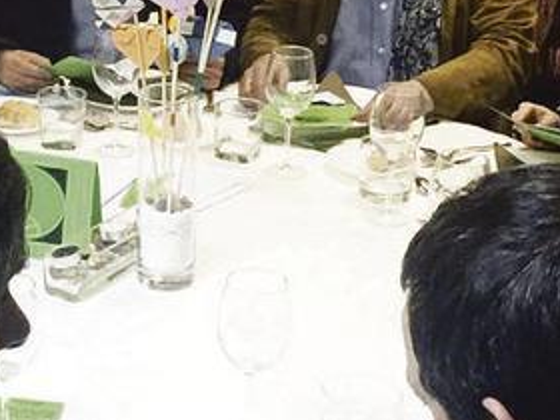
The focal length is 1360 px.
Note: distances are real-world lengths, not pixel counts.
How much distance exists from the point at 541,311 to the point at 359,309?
93 centimetres

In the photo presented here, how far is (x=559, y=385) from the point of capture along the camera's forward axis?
1079 mm

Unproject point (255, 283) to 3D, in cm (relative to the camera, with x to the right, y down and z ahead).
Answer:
(-3, 9, 169)

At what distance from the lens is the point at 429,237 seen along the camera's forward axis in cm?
118

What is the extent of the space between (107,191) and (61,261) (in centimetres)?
36

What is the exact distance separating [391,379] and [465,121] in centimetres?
143

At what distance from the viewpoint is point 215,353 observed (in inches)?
72.8

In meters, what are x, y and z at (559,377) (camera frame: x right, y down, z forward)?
(0.21, 0.13, 1.08)

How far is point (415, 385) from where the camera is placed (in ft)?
4.02

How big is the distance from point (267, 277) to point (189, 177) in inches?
17.6

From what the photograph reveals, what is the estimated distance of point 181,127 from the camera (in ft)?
6.68

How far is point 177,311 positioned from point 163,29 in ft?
1.41

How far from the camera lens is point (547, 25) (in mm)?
3677

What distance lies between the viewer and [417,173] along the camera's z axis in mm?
2486

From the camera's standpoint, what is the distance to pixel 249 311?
1679mm

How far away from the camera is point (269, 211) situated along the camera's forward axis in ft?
7.69

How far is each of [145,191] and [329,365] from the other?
16.3 inches

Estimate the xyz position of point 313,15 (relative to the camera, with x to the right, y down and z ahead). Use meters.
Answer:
(0.08, -0.48, 3.37)
